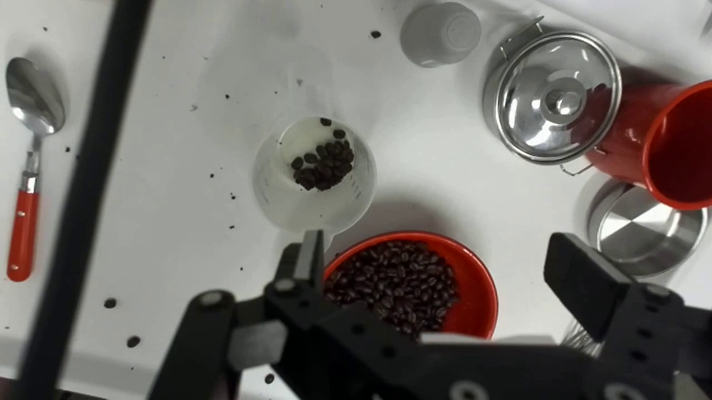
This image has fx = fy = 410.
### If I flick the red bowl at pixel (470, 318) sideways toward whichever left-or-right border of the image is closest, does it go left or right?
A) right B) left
A)

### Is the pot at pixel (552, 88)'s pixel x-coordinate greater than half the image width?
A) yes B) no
A)

